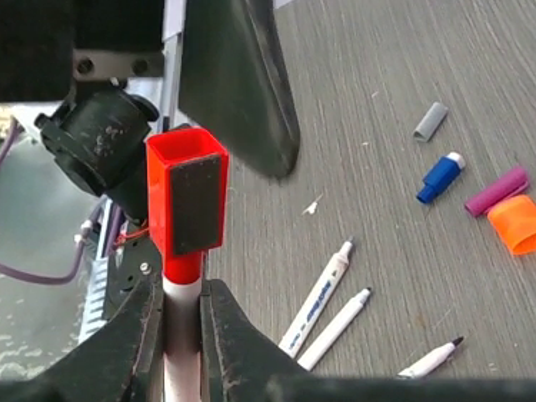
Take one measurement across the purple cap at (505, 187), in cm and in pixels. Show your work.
Real span ≈ 4.2 cm
Endpoints: (470, 213), (526, 173)
Span in the image = √((526 - 470)² + (213 - 173)²) = 69 px
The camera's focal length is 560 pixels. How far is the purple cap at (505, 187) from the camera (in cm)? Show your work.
Distance from the camera = focal length · real span / span in the image = 560 · 4.2 / 69 = 34.1 cm
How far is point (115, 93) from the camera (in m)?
0.473
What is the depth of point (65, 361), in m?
0.089
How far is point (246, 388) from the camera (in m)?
0.076
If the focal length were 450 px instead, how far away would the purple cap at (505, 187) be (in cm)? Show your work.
Distance from the camera = focal length · real span / span in the image = 450 · 4.2 / 69 = 27.4 cm
